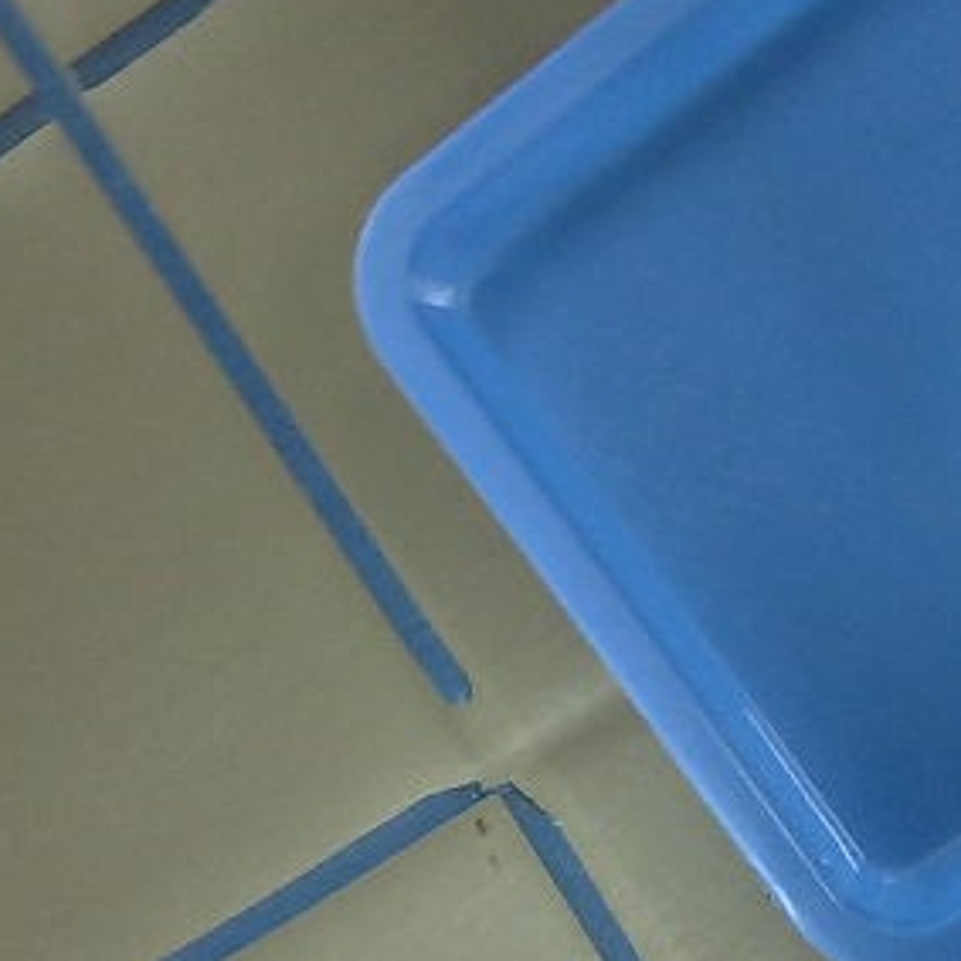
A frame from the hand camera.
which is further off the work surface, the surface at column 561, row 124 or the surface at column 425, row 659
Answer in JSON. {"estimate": "surface at column 561, row 124"}
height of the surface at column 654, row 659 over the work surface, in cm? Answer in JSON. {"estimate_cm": 3.3}
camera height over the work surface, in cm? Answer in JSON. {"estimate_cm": 46.3}
